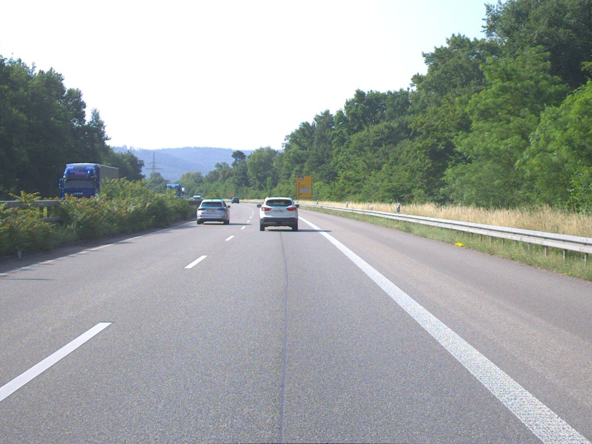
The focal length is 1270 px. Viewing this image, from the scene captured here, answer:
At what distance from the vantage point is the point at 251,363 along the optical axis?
38.6 ft

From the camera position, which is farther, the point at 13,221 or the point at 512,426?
the point at 13,221

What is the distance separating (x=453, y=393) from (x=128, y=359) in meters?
3.43

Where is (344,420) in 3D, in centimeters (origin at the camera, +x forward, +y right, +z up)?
(880, 34, -137)

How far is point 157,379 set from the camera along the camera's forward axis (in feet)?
35.2

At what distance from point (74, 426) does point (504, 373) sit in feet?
14.1

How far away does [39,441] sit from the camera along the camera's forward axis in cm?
798

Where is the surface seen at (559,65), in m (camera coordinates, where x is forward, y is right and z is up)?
(73.36, 15.29, 9.00)

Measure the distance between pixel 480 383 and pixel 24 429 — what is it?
4.05 metres

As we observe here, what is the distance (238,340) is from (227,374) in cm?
263

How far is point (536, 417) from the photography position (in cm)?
904

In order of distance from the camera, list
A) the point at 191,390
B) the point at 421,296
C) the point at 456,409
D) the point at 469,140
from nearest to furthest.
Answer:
the point at 456,409, the point at 191,390, the point at 421,296, the point at 469,140

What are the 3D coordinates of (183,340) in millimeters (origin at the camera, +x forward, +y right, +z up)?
(13768, -1218, -1274)

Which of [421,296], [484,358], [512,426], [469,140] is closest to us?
[512,426]

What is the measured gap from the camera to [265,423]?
8.57 meters

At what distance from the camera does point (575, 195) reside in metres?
57.0

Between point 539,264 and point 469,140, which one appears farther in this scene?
point 469,140

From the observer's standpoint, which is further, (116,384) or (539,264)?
(539,264)

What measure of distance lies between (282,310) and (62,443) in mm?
9326

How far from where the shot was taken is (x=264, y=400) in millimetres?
9781

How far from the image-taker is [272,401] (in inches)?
376

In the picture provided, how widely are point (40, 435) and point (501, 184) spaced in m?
59.9

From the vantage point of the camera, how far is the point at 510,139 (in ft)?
220
